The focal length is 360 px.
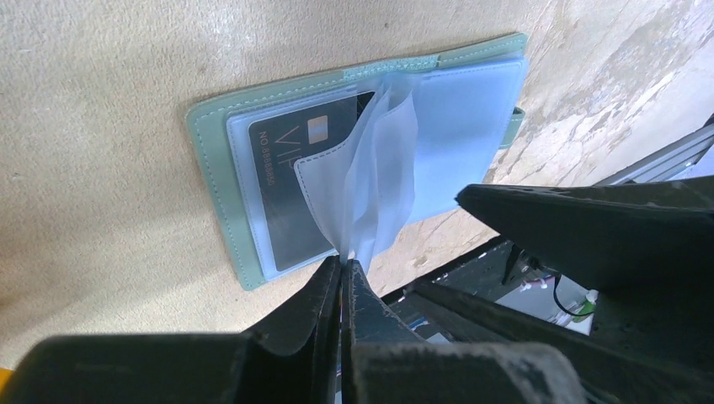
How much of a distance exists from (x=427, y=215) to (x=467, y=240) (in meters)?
0.095

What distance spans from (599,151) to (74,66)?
0.378 meters

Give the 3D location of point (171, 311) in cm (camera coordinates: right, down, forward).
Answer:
(-9.3, 5.2, 17.5)

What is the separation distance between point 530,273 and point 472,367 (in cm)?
42.2

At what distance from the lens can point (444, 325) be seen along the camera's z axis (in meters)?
0.132

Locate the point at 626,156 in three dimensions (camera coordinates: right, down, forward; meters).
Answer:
(0.280, -0.051, 0.379)

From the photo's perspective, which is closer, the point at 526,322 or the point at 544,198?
the point at 526,322

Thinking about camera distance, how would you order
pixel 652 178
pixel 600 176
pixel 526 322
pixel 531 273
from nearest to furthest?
pixel 526 322 → pixel 600 176 → pixel 531 273 → pixel 652 178

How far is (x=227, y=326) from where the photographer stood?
206 millimetres

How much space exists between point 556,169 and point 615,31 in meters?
0.115

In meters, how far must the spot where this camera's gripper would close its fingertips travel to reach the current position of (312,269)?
0.070

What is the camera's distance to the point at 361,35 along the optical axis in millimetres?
133

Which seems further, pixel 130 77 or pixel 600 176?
pixel 600 176

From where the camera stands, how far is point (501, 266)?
37.5 centimetres

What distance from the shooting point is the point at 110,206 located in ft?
0.412

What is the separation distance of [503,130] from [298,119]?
124 millimetres

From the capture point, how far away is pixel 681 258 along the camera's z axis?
0.403 feet

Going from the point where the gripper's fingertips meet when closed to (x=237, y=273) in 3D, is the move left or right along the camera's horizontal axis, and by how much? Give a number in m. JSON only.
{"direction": "left", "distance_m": 0.055}

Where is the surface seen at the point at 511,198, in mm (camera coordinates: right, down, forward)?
(58, -3, 141)

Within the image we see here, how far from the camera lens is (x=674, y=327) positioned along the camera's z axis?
0.123 metres

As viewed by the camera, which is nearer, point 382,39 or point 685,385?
point 685,385

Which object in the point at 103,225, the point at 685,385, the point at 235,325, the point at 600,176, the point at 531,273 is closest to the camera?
the point at 685,385

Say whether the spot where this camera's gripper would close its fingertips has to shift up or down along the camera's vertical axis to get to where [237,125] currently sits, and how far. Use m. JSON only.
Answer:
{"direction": "up", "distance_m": 0.053}

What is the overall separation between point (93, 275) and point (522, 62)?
0.215m

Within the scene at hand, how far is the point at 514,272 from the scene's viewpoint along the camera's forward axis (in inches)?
15.33

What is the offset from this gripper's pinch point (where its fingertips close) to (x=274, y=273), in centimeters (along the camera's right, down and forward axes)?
(-3.9, 1.2, 4.5)

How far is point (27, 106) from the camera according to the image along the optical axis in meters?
0.096
